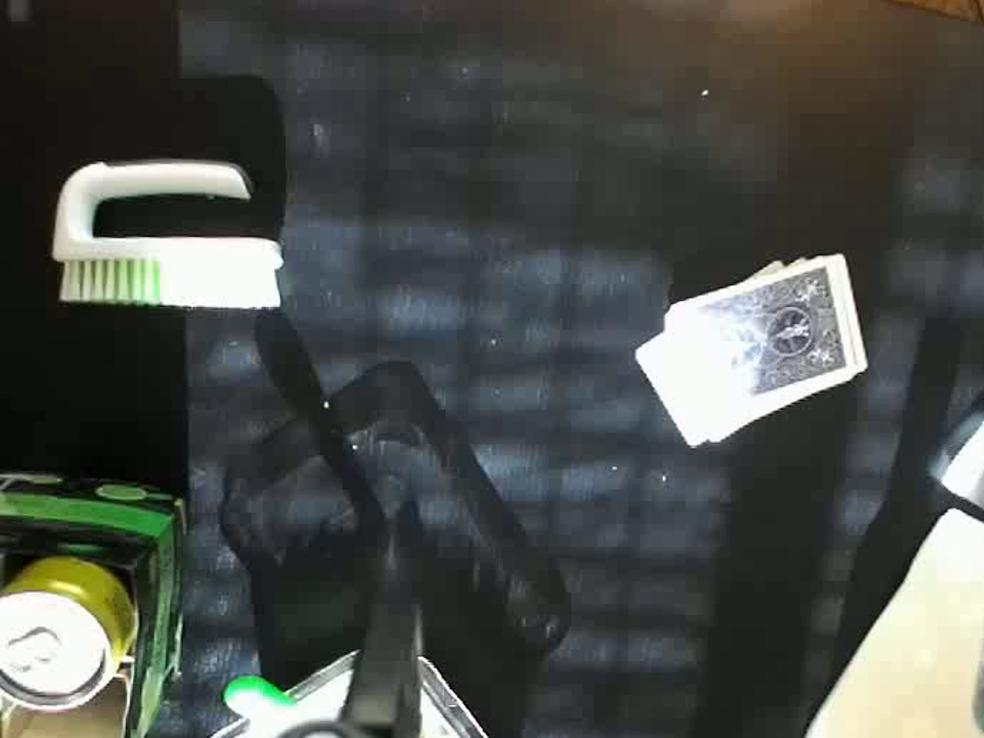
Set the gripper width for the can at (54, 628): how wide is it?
5.7 cm
